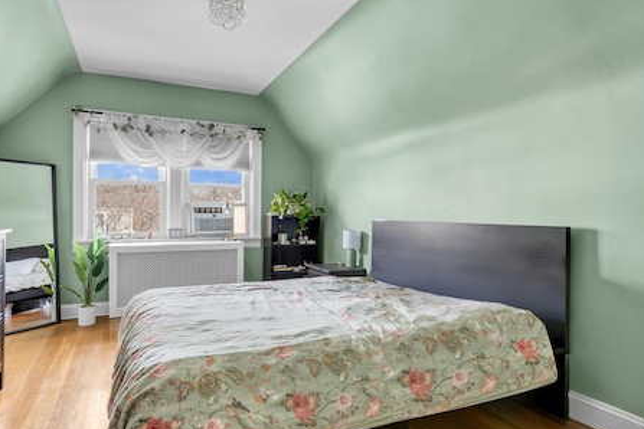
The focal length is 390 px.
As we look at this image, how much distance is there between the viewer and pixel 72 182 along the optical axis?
4.00m

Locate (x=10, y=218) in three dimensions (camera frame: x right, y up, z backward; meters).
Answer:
(-2.98, -0.04, -3.49)

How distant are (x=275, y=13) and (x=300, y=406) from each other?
8.92 ft

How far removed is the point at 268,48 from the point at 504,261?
2633mm

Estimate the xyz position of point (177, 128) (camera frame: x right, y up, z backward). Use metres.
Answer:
(-1.69, 0.99, -4.43)

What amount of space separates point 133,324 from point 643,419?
261 centimetres

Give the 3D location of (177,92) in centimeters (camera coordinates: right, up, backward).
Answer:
(-171, 143, -449)

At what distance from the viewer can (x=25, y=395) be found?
7.46 ft

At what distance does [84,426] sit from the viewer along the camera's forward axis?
1.97m

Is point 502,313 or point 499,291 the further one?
point 499,291

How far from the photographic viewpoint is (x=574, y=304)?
2.31 m

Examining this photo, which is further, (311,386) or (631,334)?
(631,334)

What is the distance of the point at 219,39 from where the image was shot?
11.0 feet

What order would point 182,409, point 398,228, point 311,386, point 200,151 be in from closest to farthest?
point 182,409, point 311,386, point 398,228, point 200,151

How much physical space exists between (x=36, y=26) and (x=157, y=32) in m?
0.86

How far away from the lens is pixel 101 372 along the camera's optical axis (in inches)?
105

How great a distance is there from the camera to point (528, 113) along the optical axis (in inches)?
101

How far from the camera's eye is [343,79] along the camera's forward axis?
12.0 feet

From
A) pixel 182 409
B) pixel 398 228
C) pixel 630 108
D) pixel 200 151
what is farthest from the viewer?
pixel 200 151

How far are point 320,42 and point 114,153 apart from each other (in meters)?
2.57

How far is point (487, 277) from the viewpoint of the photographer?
2685 mm

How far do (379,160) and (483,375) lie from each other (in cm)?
247

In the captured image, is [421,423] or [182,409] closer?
[182,409]
